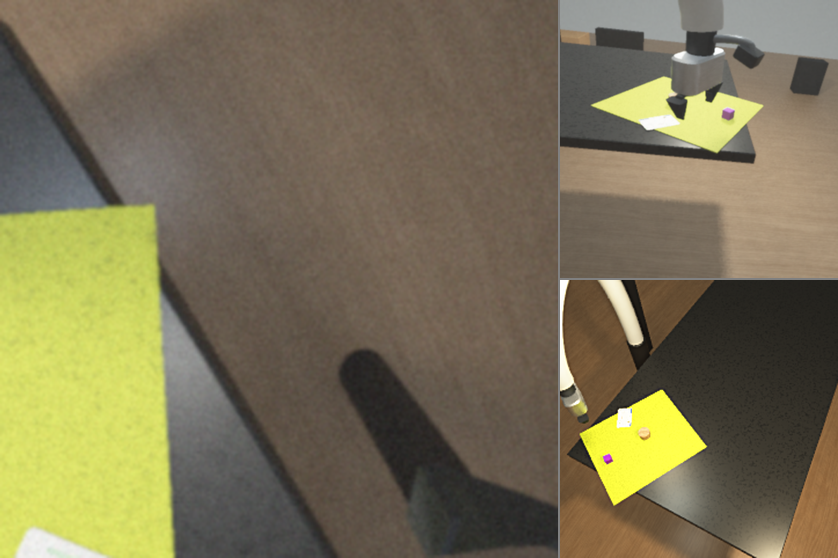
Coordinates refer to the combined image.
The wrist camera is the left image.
The scene depth at pixel [259, 29] is 894 mm.
Relative to the camera, pixel [290, 293] sits at a depth of 1011 mm.
Measured in 3D, the distance from pixel [259, 29] to pixel [74, 440] is 821 mm.
Pixel [290, 293] and pixel [110, 531] sit about 795 mm from each other.
The estimated depth of pixel [509, 405] from the camera is 1146 mm.
A string stretched from pixel [509, 405] to pixel [390, 430] would measure 463 mm.
Pixel [74, 440] has a depth from the camera of 212 mm.
